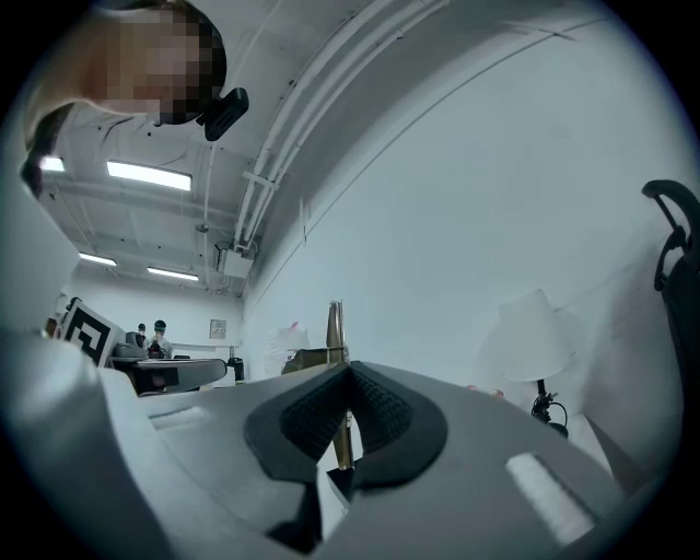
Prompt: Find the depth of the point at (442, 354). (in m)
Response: 0.508 m

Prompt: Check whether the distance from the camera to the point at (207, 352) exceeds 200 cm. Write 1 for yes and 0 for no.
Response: 1

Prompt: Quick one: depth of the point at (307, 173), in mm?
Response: 1921 mm

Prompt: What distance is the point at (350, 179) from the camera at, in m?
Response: 1.111 m

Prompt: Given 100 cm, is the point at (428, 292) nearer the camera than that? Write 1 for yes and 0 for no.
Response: 1

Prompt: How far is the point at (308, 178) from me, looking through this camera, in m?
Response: 1.853 m

